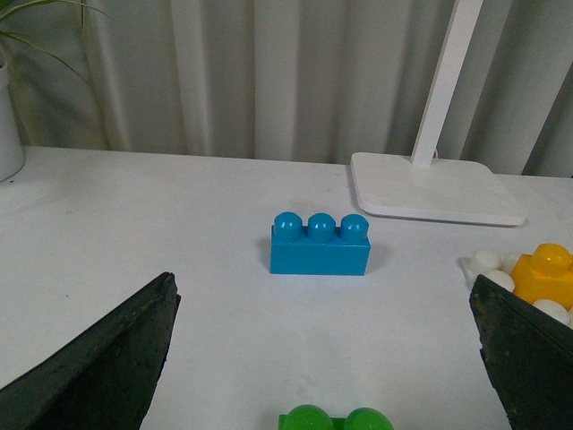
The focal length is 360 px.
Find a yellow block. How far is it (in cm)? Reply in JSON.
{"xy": [542, 275], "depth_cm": 30.8}
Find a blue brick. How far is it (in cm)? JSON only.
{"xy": [317, 248], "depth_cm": 34.0}
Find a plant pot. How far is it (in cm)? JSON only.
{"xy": [16, 159], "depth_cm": 50.2}
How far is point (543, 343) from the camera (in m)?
0.074
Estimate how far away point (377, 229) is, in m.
0.432
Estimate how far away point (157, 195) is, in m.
0.474
